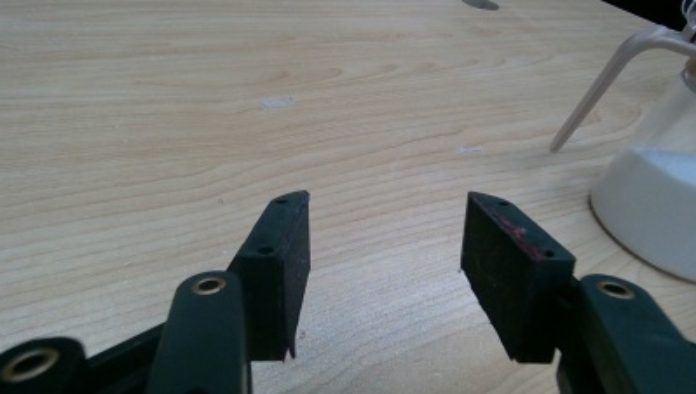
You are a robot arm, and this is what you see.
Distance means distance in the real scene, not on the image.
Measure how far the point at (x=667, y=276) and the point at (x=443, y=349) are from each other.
12.7 cm

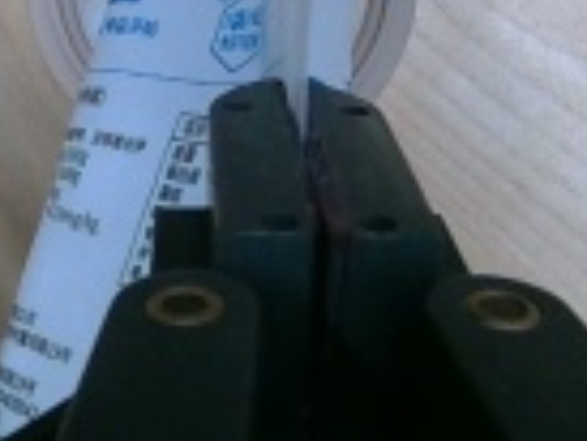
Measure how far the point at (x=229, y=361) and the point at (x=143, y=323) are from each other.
0.8 cm

